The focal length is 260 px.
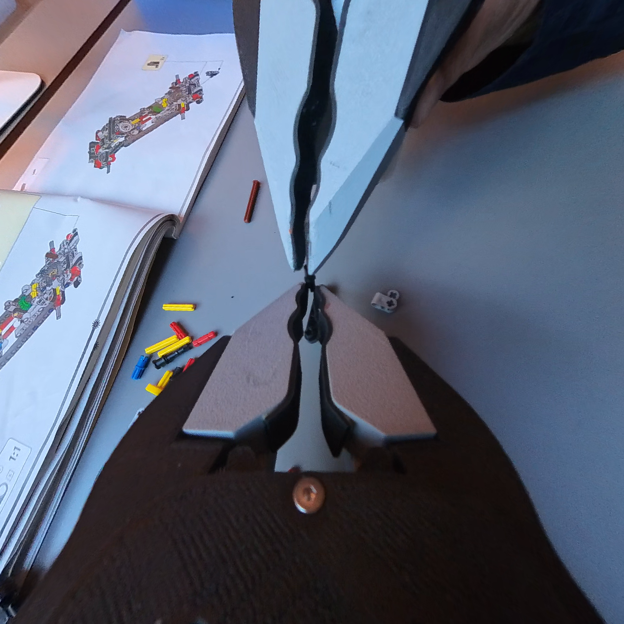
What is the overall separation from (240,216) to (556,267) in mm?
224

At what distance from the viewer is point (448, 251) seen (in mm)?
179

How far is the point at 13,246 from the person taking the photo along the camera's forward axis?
207 mm

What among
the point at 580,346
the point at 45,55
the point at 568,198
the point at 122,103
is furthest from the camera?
the point at 45,55

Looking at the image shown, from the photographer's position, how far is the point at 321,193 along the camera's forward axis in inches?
3.96

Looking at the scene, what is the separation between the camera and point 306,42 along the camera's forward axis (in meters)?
0.093

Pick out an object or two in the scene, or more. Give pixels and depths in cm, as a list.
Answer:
- brown axle (251, 201): 21.1 cm
- grey table (506, 236): 17.7 cm
- open instruction booklet (118, 135): 25.9 cm
- grey connector (384, 300): 16.6 cm

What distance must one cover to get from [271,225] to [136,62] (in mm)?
294

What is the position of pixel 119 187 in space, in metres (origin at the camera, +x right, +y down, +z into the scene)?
(-0.173, -0.112, 0.235)

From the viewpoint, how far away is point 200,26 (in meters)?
0.320

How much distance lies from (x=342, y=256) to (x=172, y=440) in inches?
6.07

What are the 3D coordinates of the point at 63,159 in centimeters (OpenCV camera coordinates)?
(-24.5, -15.0, 25.8)

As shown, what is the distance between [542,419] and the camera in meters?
0.139

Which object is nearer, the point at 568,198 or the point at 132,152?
the point at 568,198

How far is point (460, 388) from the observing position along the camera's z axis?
0.150 meters

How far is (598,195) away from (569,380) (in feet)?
0.438

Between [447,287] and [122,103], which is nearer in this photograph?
[447,287]

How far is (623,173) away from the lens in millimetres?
181
